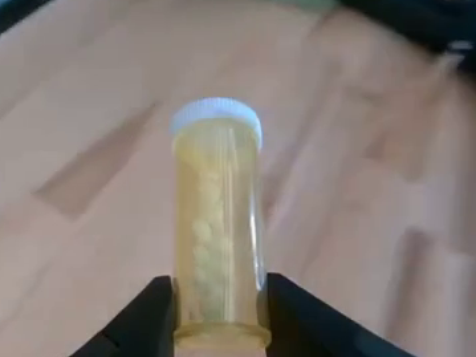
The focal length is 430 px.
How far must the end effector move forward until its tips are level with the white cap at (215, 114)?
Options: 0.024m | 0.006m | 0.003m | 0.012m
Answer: 0.024m
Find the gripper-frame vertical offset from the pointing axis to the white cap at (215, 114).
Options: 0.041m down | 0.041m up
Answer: 0.041m up
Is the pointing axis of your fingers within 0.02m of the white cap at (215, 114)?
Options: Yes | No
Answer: No
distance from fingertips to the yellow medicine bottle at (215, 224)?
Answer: 0.019m
